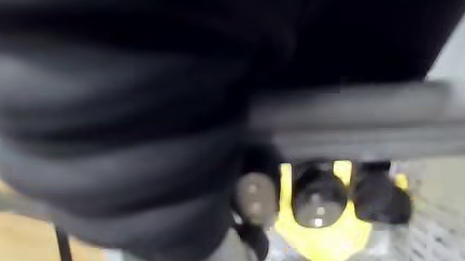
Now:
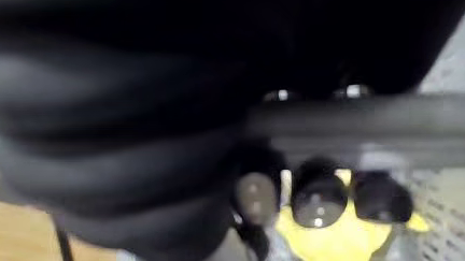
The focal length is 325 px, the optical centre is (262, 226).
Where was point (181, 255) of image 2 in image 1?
on the gripper
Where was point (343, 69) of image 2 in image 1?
on the gripper
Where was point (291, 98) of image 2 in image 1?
on the gripper
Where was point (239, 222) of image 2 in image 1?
on the gripper
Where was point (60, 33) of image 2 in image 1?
on the gripper
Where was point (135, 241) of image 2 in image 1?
on the gripper
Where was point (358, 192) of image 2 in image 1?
on the gripper
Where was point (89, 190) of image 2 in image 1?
on the gripper
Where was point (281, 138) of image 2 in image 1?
on the gripper
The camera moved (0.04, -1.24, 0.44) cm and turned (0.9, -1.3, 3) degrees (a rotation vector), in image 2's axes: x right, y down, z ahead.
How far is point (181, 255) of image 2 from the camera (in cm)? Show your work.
Same point in image 1: it moves with the camera, so can't triangulate
Depth: about 7.2 cm
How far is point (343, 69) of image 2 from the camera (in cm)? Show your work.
Same point in image 1: it moves with the camera, so can't triangulate
Depth: about 7.4 cm
